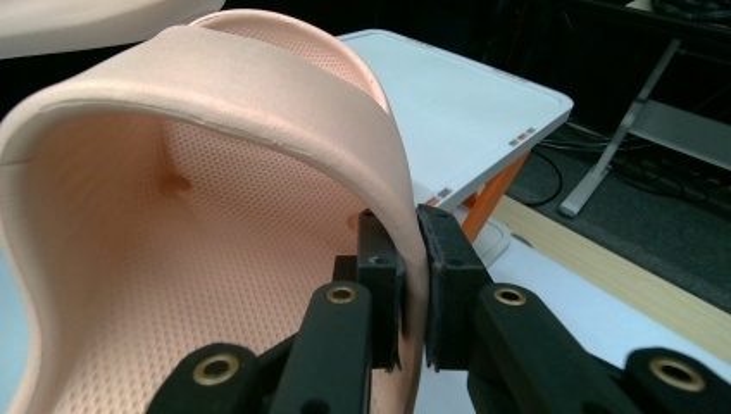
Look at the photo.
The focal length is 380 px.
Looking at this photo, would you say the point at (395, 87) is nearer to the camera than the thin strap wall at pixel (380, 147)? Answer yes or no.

no

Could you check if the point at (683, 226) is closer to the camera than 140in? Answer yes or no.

yes

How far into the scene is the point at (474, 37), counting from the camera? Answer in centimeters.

161.6cm

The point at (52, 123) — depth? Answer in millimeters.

73mm

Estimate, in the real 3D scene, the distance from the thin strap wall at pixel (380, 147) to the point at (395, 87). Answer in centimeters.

25.4cm

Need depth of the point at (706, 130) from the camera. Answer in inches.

54.6in

